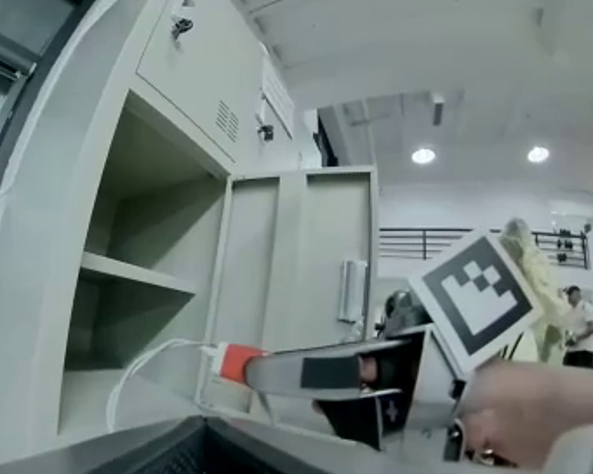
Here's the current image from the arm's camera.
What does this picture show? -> A gripper holds something orange-red with a white cable attached, in front of an open pale metal locker in a large indoor space.
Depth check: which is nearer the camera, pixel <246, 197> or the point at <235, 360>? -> the point at <235, 360>
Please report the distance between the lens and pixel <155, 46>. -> 32.4 centimeters
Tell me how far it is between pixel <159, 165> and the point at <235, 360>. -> 43.3 centimeters
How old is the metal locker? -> The photo can't show how old the locker is.
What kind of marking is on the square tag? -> It has a blocky black-and-white pattern, like a fiducial marker.
